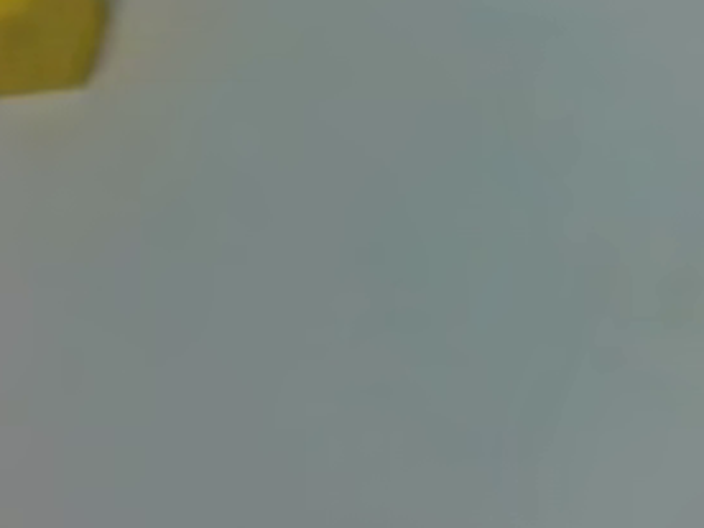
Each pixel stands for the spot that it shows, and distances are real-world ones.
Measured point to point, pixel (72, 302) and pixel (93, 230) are 26 millimetres apart.
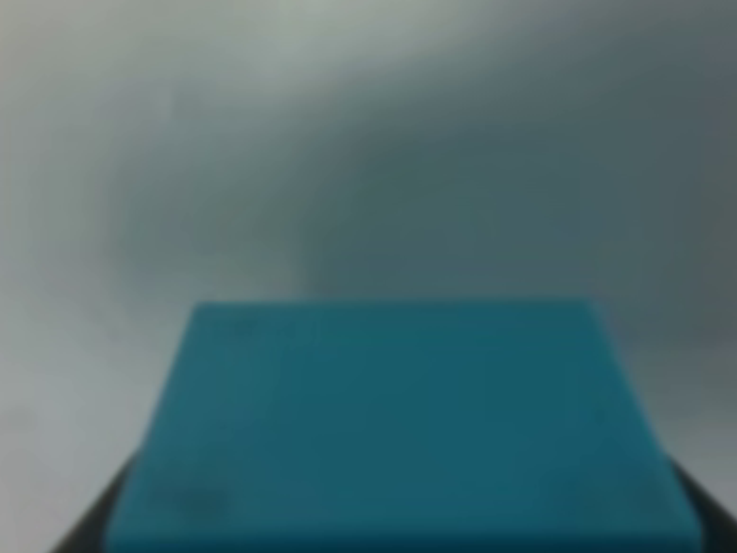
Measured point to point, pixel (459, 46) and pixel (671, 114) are 29 millimetres apart.
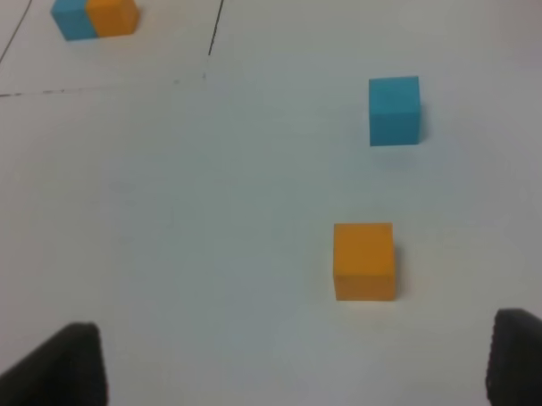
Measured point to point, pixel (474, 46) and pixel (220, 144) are 260 millimetres apart.
